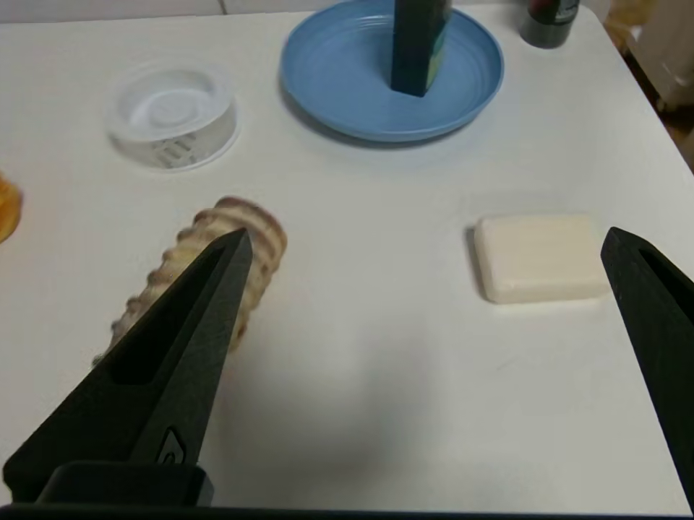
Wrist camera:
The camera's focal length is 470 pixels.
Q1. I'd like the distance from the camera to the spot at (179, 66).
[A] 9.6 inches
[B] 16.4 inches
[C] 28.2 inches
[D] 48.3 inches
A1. B

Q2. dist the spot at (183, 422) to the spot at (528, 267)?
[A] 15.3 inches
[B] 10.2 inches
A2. B

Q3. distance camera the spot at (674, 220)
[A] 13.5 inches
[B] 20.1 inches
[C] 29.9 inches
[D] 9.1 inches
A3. A

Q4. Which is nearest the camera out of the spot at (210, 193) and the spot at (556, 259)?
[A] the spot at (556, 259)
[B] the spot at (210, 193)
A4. A

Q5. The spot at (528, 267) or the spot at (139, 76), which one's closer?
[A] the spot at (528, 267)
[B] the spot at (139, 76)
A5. A

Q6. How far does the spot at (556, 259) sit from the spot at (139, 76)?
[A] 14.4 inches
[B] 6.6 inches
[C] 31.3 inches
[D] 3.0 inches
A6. A

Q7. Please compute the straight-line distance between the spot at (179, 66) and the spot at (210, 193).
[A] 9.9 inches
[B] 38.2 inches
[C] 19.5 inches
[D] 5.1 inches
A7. D

